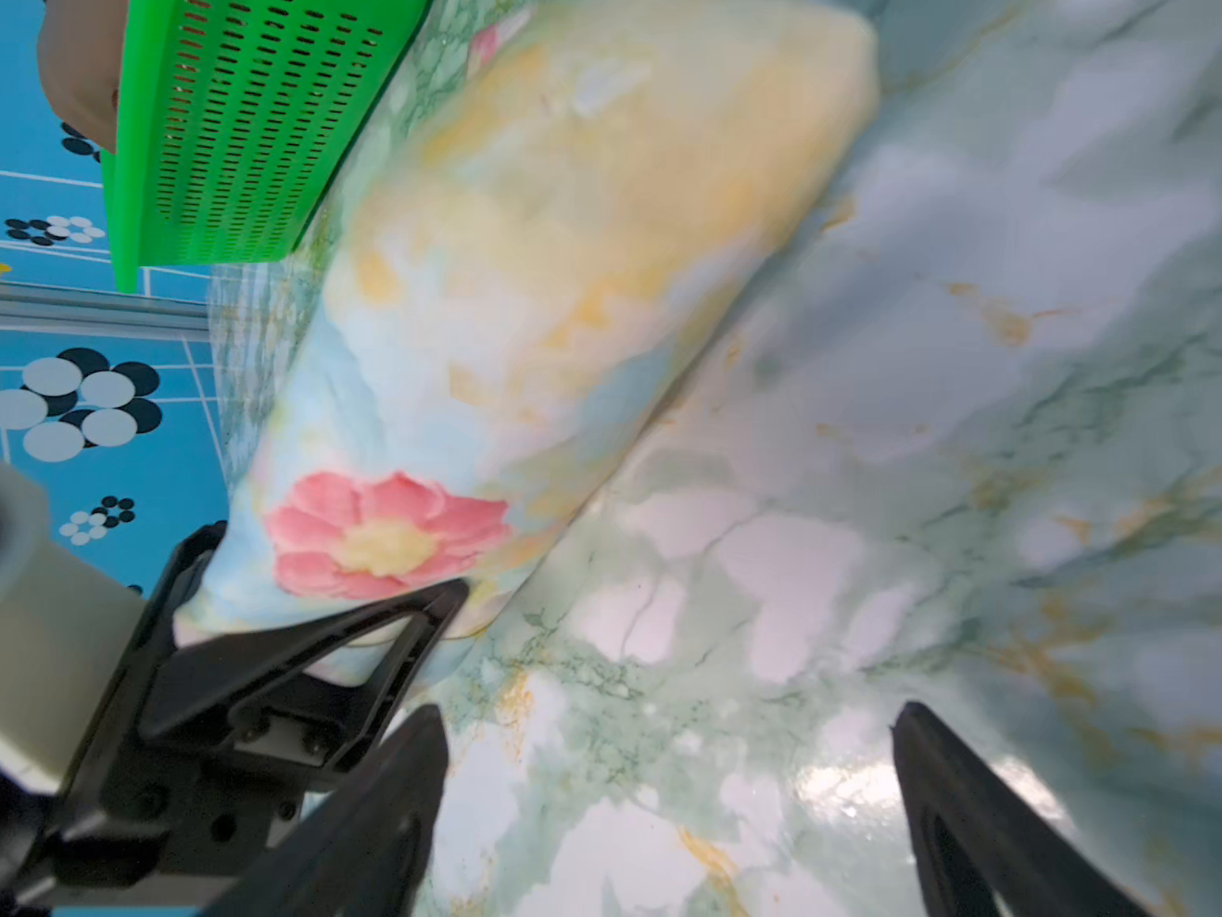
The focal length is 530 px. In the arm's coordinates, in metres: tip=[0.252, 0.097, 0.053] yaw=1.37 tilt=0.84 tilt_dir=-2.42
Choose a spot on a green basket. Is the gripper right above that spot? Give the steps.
Green basket: pixel (264, 54)
Going straight down, the gripper lands at: (789, 652)
Error right in the picture: about -0.224 m
Error up in the picture: about 0.204 m
Picture right, in the arm's axes = (cos(yaw), sin(yaw)) = (cos(1.37), sin(1.37)) = (0.199, 0.980)
Picture up, in the arm's axes = (-sin(yaw), cos(yaw)) = (-0.980, 0.199)
Move = error right * picture right + error up * picture up = -0.224 * (0.199, 0.980) + 0.204 * (-0.980, 0.199) = (-0.244, -0.179) m
Target = tip + move = (0.252, 0.097) + (-0.244, -0.179) = (0.008, -0.082) m
Length of the move = sqrt((-0.244)^2 + (-0.179)^2) = 0.303 m
Lined up (within 0.02 m)? 0.303 >= 0.02, so no
